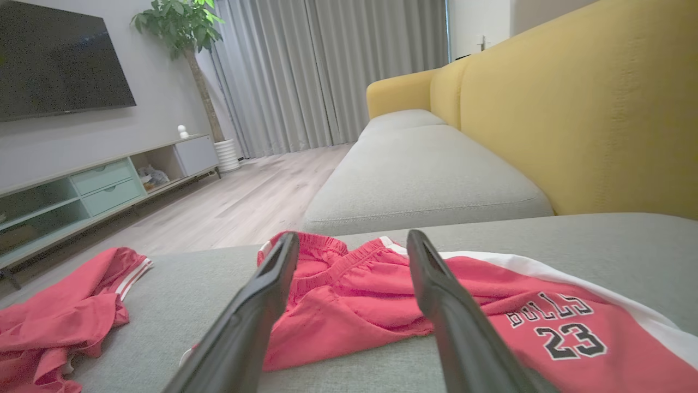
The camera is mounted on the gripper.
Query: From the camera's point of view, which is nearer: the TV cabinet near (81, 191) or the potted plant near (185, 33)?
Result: TV cabinet
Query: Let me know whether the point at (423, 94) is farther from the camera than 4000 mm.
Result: No.
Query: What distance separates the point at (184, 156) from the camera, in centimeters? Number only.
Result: 247
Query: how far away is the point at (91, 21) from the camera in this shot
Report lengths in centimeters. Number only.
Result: 199
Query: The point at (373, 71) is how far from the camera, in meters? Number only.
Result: 3.22
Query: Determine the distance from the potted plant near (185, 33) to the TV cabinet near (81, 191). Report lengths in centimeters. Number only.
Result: 205
